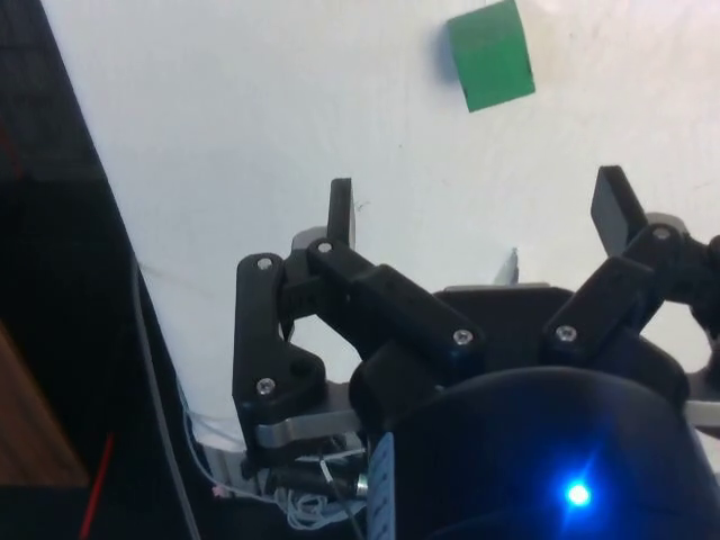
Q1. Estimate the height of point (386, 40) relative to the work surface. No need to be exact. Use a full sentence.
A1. Relative to the work surface, the height of point (386, 40) is 0 cm.

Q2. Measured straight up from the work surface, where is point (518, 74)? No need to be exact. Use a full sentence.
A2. Measured up from the work surface, point (518, 74) is at 5 cm.

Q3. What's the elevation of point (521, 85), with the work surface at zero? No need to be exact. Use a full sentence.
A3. Relative to the work surface, the height of point (521, 85) is 5 cm.

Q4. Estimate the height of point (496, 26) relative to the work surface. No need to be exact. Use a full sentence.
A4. Point (496, 26) is 3 cm above the work surface.

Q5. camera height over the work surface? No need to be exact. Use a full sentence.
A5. The camera is 49 cm above the work surface.

